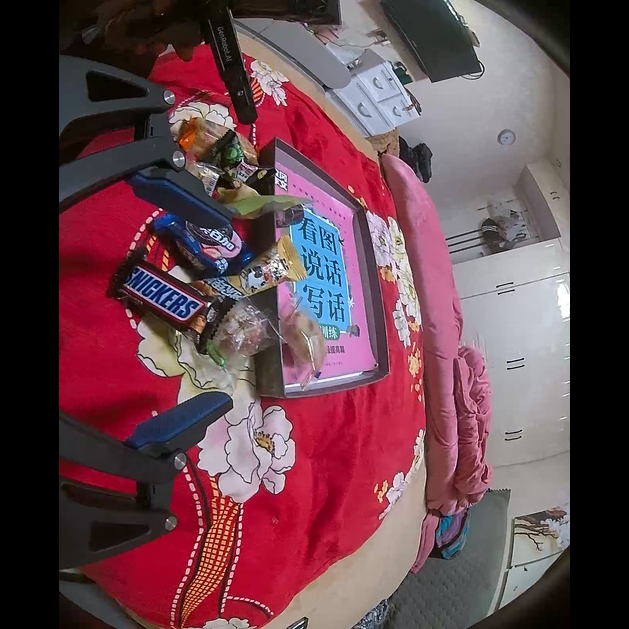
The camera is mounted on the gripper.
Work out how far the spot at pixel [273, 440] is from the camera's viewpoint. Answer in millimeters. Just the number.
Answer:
189
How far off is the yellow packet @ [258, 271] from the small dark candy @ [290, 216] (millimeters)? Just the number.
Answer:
112
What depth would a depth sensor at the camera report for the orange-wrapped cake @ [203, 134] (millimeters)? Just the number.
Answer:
178
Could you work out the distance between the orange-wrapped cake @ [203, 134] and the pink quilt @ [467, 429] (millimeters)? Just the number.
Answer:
1027
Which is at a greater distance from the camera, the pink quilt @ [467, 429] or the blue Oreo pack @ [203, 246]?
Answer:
pink quilt
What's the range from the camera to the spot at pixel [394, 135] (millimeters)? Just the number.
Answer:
1388
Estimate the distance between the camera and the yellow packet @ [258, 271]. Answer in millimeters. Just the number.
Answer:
172
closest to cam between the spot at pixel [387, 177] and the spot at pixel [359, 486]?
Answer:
spot at pixel [359, 486]
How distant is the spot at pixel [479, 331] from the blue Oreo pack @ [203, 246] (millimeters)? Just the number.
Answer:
2759
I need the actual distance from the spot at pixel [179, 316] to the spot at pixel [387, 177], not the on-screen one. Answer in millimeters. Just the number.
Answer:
916
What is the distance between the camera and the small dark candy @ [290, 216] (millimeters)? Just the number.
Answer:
252
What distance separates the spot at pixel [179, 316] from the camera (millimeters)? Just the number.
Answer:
137
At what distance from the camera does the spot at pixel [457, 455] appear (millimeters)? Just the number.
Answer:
613
